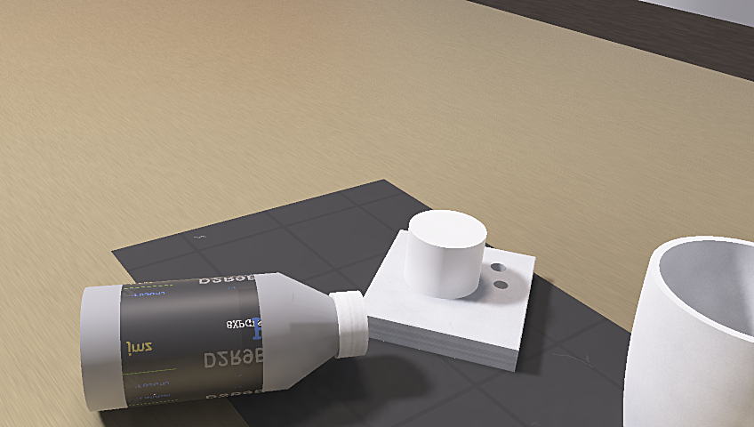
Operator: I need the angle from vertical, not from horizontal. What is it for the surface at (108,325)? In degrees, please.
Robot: 58°
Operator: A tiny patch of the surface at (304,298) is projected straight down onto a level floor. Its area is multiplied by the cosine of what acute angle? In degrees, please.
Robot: 33°
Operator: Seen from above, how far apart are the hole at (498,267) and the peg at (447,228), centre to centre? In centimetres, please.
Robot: 4 cm
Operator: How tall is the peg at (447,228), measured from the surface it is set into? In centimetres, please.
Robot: 3 cm
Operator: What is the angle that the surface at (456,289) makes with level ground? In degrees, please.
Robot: 90°
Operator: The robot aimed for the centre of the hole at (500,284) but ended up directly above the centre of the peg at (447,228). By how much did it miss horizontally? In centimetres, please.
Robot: 3 cm
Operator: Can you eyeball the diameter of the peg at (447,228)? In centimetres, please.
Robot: 4 cm
